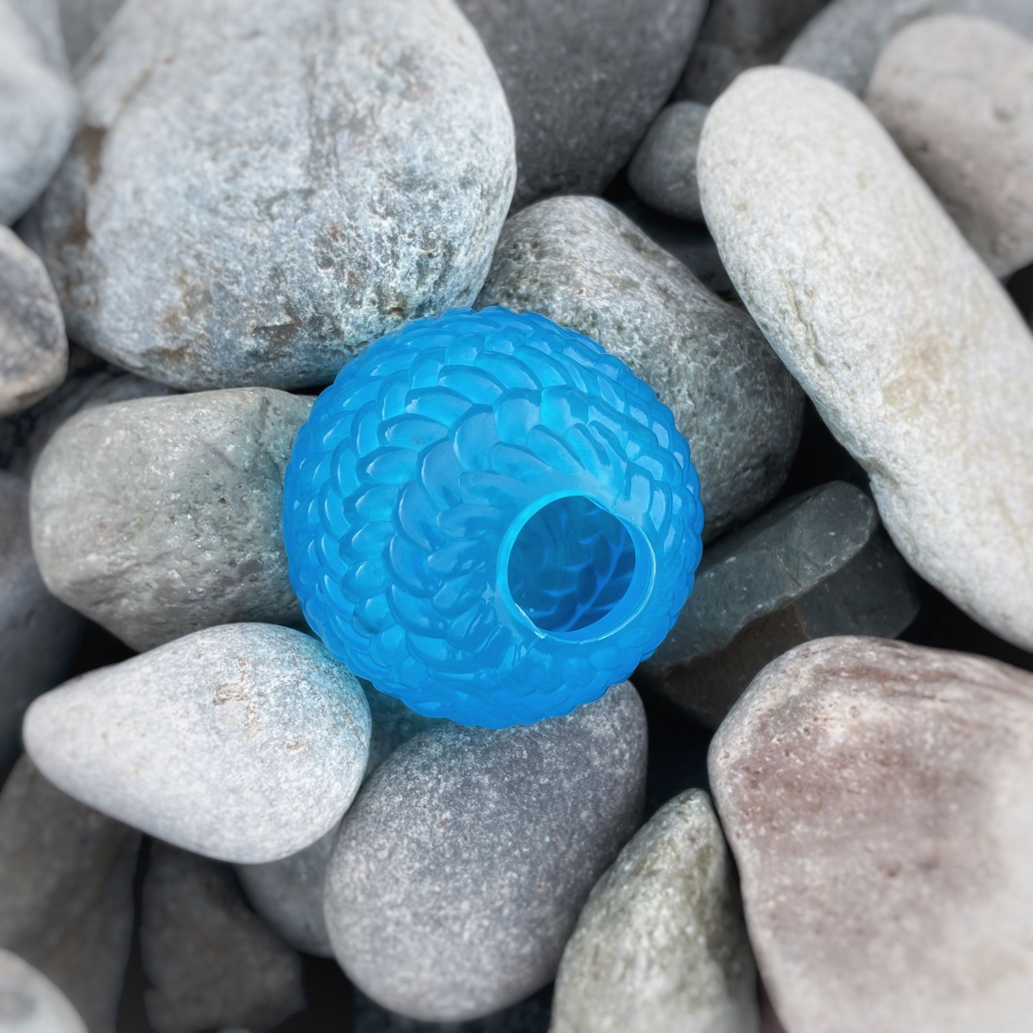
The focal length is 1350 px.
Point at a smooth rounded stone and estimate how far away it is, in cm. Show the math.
Position in the image: (212, 741)
Opposite edges: (26, 738), (366, 745)
Span in pixels = sqrt((366 - 26)^2 + (745 - 738)^2) = 340 px
Physical span: about 7.2 cm
Depth = focal length * physical span / span in pixels = 1350 * 7.2 / 340 = 28.6 cm
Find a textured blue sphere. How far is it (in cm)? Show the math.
Position in the image: (490, 518)
Opposite edges: (311, 416), (673, 621)
Span in pixels = sqrt((673 - 311)^2 + (621 - 416)^2) = 416 px
Physical span: about 8.3 cm
Depth = focal length * physical span / span in pixels = 1350 * 8.3 / 416 = 26.9 cm
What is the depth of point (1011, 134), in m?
0.344
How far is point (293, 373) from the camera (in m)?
0.320
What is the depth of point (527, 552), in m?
0.312
